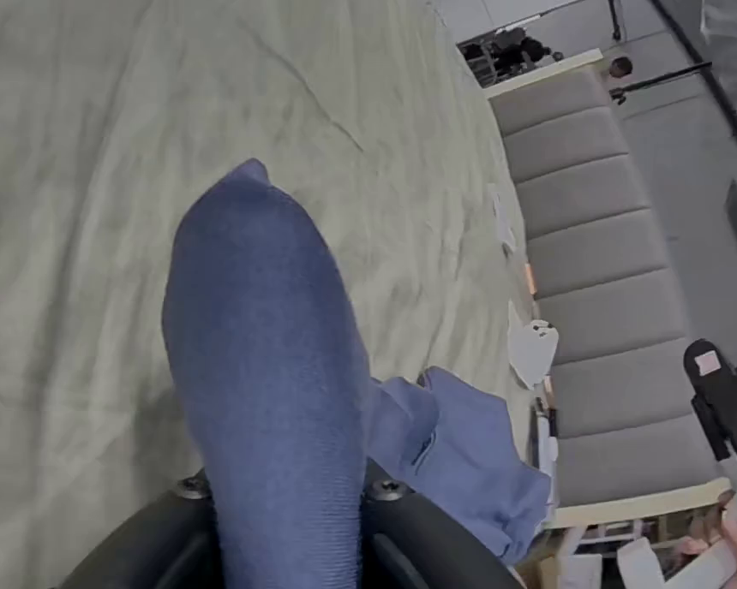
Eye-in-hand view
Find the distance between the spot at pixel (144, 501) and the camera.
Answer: I'd estimate 143 mm.
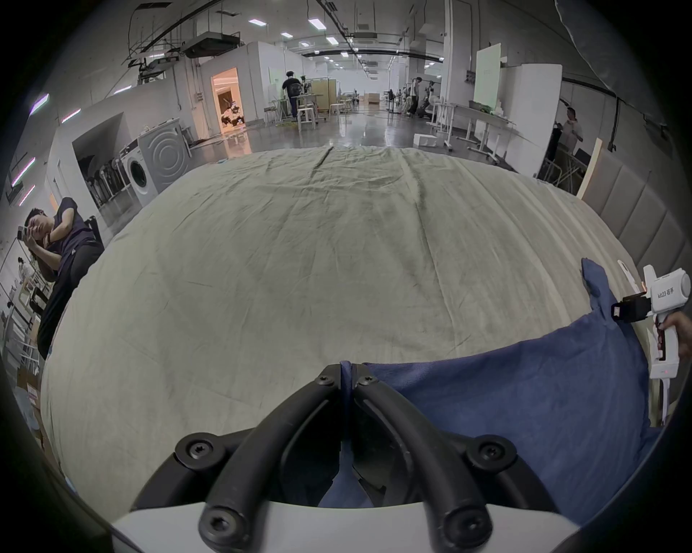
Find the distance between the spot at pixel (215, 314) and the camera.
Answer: I'd estimate 200 mm.
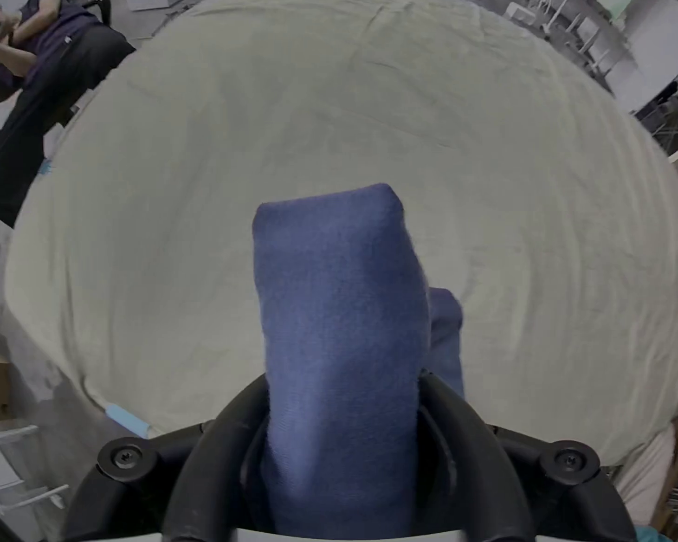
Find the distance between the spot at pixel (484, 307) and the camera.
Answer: I'd estimate 258 mm.
